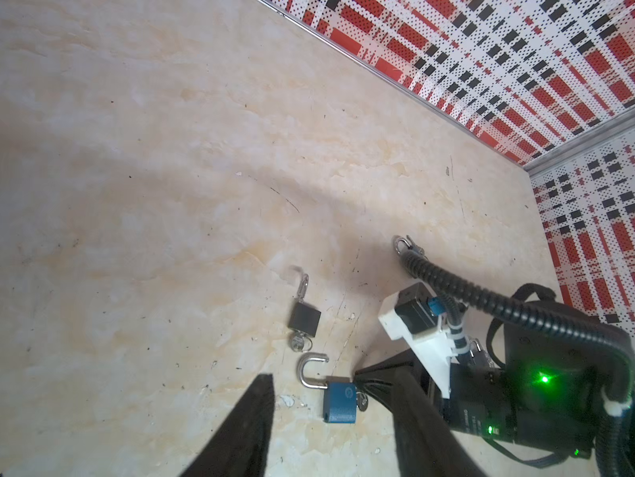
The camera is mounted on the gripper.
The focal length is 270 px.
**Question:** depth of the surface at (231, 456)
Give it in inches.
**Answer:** approx. 2.4 inches

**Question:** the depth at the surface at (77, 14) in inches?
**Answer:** approx. 12.3 inches

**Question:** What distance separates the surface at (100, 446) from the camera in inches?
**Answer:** approx. 8.6 inches

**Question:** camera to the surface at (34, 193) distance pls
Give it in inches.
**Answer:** approx. 9.8 inches

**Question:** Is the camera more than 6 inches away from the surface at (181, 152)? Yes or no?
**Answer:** yes

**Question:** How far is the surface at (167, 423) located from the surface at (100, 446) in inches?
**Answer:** approx. 1.7 inches

